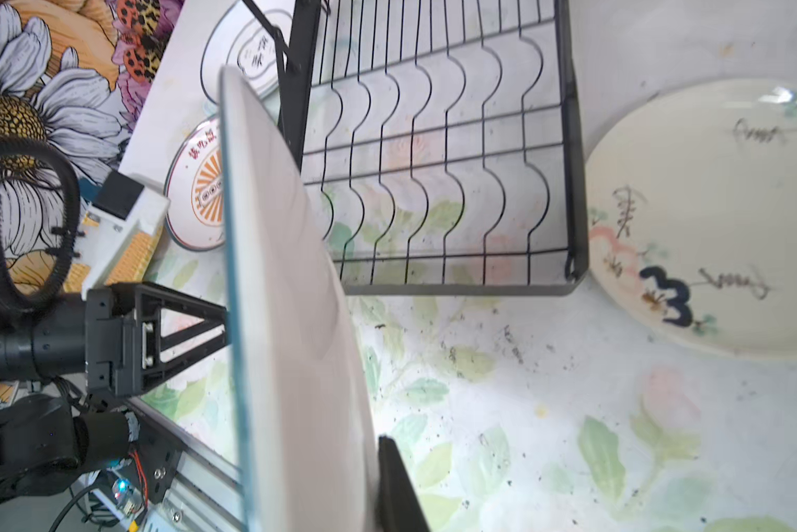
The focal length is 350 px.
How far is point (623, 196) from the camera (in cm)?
30.0
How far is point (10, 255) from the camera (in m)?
0.571
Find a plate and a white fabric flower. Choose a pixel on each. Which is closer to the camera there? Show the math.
Plate: at (727, 176), depth ≈ 27.5 cm
White fabric flower: at (60, 117), depth ≈ 59.2 cm
Comparison: 27.5 < 59.2
Closer to the camera: plate
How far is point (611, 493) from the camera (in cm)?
26.0
